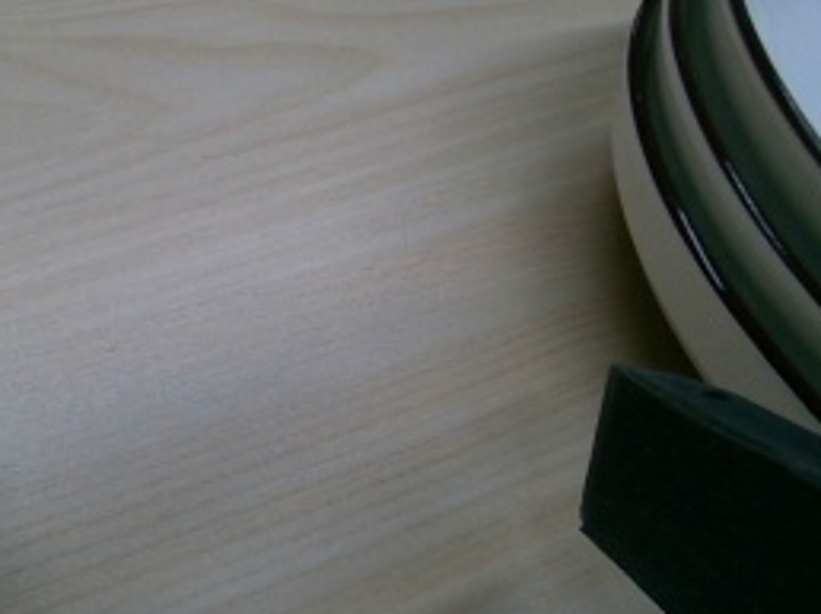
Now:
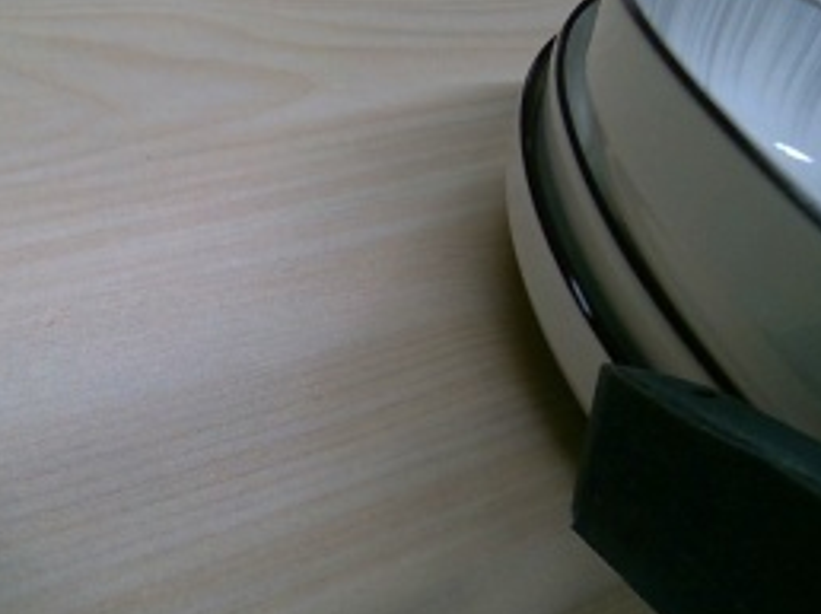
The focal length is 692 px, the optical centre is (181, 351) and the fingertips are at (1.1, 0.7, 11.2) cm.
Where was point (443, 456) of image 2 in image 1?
[557, 467]
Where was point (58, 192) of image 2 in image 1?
[113, 204]
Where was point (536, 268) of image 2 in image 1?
[654, 243]
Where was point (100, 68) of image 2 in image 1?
[149, 65]
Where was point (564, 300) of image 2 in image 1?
[692, 277]
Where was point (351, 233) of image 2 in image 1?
[434, 221]
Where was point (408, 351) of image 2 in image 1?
[509, 349]
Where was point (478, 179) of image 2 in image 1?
[578, 145]
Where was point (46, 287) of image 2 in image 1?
[105, 309]
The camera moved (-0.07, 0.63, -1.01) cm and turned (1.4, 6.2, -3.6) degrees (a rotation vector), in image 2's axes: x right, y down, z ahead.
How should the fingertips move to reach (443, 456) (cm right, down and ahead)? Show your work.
Same point in image 1: (557, 467)
Lens distortion: small
With the camera's turn undone = (557, 467) rotated by (-1.4, -6.2, 3.6) degrees = (459, 498)
Parallax in y = 498 − 456 = 42 px
Pixels from centre = 498 − 351 = 147 px
Depth = (focal length × move down − pixels from centre × move ahead) ÷ parallax = (692 × 0.63 − 147 × (-1.01)) ÷ 42 = (435.96 − (-148.47)) ÷ 42 = 584.43 ÷ 42 = 13.9 cm
Right of the camera = (x − centre x) × depth ÷ focal length = (443 − 181) × 13.9 ÷ 692 = 5.3 cm
Down from the camera = (y − centre y) × depth ÷ focal length = (456 − 351) × 13.9 ÷ 692 = 2.1 cm
From the fingertips = (right, down, depth) − fingertips = (5.3, 2.1, 13.9) − (1.1, 0.7, 11.2) = (4.2, 1.4, 2.7) cm
Between the fingers? no
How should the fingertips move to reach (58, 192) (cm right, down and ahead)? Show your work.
Same point in image 1: (113, 204)
Lens distortion: small
With the camera's turn undone = (113, 204) rotated by (-1.4, -6.2, 3.6) degrees = (46, 213)
Parallax in y = 213 − 192 = 21 px
Pixels from centre = 213 − 351 = -138 px
Depth = (focal length × move down − pixels from centre × move ahead) ÷ parallax = (692 × 0.63 − (-138) × (-1.01)) ÷ 21 = (435.96 − 139.38) ÷ 21 = 296.58 ÷ 21 = 14.1 cm
Right of the camera = (x − centre x) × depth ÷ focal length = (58 − 181) × 14.1 ÷ 692 = -2.5 cm
Down from the camera = (y − centre y) × depth ÷ focal length = (192 − 351) × 14.1 ÷ 692 = -3.2 cm
From the fingertips = (right, down, depth) − fingertips = (-2.5, -3.2, 14.1) − (1.1, 0.7, 11.2) = (-3.6, -3.9, 2.9) cm
Between the fingers? no
